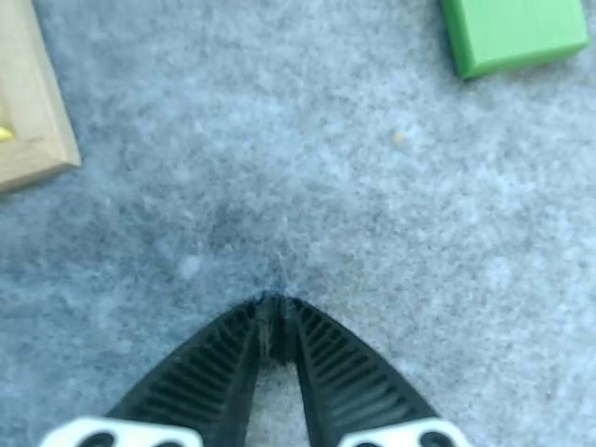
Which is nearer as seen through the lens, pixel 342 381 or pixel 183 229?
pixel 342 381

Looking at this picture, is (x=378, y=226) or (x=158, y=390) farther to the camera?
(x=378, y=226)

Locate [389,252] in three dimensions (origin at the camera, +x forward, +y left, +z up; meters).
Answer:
(0.125, -0.024, -0.009)

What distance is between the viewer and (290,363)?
11.8 centimetres

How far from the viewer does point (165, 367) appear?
88 millimetres

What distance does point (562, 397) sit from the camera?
0.13 meters

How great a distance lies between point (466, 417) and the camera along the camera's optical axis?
0.423 ft

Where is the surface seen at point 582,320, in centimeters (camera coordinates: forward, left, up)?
(13.2, -8.5, -3.0)

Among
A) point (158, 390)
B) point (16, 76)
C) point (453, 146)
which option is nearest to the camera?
point (158, 390)

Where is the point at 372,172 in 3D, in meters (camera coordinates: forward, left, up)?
(0.124, -0.018, 0.015)

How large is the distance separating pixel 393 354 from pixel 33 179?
0.367ft

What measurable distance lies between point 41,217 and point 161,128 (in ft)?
0.13

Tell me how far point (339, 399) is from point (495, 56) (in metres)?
0.10

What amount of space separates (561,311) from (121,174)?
0.14 metres

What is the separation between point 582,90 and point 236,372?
0.429 feet

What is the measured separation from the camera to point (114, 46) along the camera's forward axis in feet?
0.38

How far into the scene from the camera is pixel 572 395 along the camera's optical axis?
132 millimetres

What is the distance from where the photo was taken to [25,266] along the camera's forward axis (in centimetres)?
11.4

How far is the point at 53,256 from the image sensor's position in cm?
11.5

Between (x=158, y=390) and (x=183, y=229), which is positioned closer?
(x=158, y=390)

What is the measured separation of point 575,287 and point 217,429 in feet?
0.38

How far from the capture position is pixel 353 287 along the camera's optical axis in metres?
0.12

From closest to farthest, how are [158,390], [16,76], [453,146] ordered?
[158,390] → [16,76] → [453,146]
